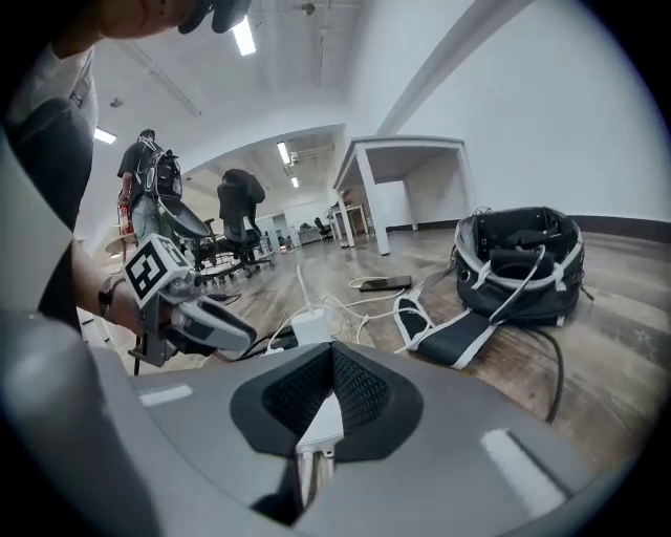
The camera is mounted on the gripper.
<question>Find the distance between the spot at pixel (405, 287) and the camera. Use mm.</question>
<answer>446 millimeters</answer>
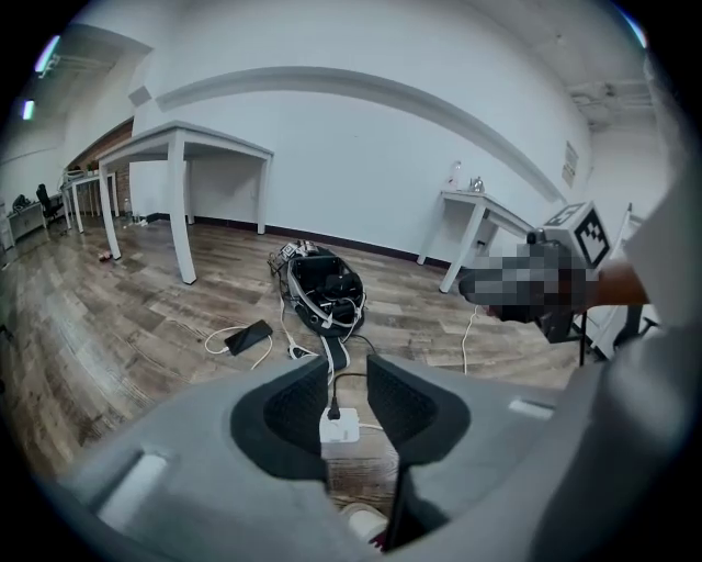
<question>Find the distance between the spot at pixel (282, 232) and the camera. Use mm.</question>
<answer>1514 millimeters</answer>
